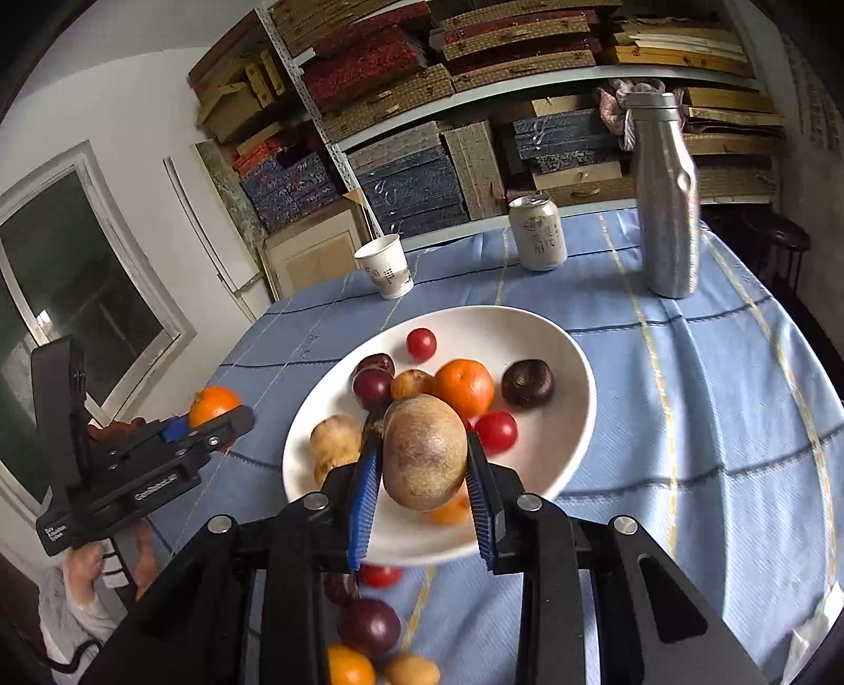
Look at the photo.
Which direction should the tomato at pixel (496, 429) be pushed, toward the camera or away from the camera, so it ends up the same distance from the lens as the paper cup? Answer: away from the camera
Subtracting the camera distance of the orange at pixel (464, 383) from that of the paper cup, is the result positive or negative? Answer: positive
